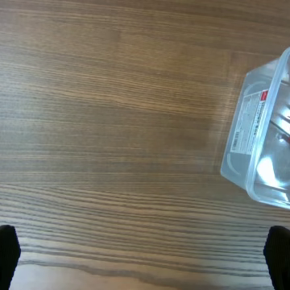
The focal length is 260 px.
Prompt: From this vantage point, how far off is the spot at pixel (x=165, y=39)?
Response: The range from the camera to the spot at pixel (x=165, y=39) is 36.4 centimetres.

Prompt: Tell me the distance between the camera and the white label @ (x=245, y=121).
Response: Relative to the camera, the white label @ (x=245, y=121) sits at a depth of 34.4 centimetres.

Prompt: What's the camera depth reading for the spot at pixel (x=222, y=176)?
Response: The camera's distance to the spot at pixel (x=222, y=176) comes out to 39.5 centimetres.

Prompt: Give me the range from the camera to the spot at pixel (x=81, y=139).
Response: The camera is separated from the spot at pixel (x=81, y=139) by 35.6 centimetres.

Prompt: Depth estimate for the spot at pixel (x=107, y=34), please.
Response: Measured from the camera, the spot at pixel (x=107, y=34) is 35.1 centimetres away.

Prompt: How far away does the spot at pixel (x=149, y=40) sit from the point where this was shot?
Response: The distance from the camera to the spot at pixel (x=149, y=40) is 36.1 centimetres.

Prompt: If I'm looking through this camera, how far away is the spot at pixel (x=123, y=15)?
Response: The estimated depth of the spot at pixel (x=123, y=15) from the camera is 35.3 centimetres.

